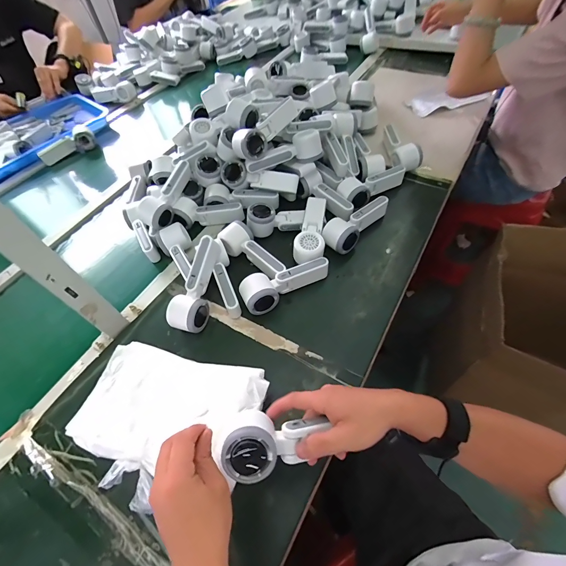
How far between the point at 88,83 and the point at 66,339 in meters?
1.12

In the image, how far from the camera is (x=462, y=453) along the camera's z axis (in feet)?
1.18

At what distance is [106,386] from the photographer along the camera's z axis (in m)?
0.45

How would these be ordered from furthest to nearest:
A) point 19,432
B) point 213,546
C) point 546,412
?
point 546,412, point 19,432, point 213,546

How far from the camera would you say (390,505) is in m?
0.51

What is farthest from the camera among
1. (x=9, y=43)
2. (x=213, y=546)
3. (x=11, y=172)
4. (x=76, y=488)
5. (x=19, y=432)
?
(x=9, y=43)

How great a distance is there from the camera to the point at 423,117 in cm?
84.4

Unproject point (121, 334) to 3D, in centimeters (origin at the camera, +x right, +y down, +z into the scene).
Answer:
(-29.0, 9.2, 56.1)

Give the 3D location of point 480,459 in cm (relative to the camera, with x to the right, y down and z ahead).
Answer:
(22.0, 19.7, 35.0)

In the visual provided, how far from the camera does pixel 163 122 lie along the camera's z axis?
1.70 metres

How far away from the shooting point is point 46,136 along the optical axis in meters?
1.01

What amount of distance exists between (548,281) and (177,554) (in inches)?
45.90

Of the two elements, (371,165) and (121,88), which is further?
(121,88)

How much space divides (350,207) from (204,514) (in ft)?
1.86

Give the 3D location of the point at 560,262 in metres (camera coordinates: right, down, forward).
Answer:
(0.770, -0.057, 0.869)

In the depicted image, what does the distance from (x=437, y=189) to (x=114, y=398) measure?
0.75m

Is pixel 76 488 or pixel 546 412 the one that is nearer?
pixel 76 488

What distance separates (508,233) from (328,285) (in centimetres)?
56.9

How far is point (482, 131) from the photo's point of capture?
88.9cm

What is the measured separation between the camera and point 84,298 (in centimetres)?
47.9

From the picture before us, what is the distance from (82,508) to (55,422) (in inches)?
5.16

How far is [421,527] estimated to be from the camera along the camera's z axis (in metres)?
0.49

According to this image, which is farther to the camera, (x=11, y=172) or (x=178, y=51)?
(x=178, y=51)
